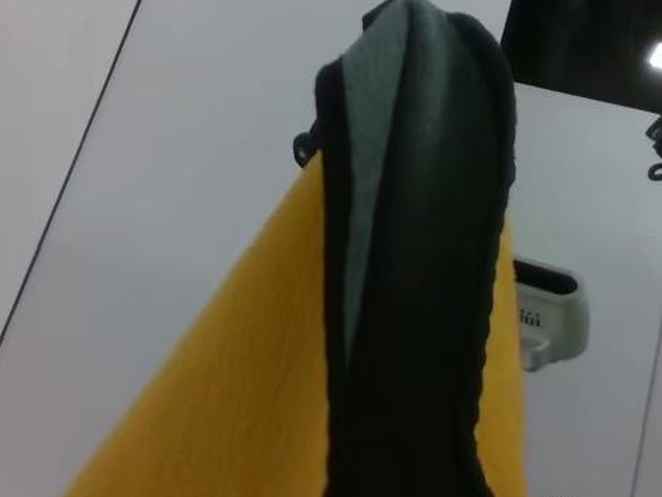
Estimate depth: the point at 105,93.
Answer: 89.8 cm
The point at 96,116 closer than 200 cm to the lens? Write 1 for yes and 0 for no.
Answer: 1
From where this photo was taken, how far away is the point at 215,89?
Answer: 91.2 cm
